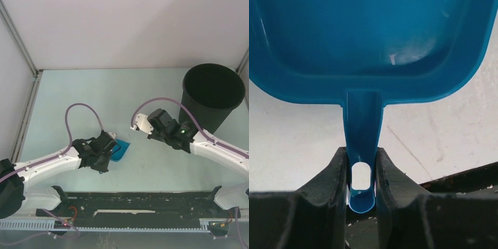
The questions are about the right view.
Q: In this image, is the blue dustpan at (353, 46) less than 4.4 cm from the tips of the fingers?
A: Nope.
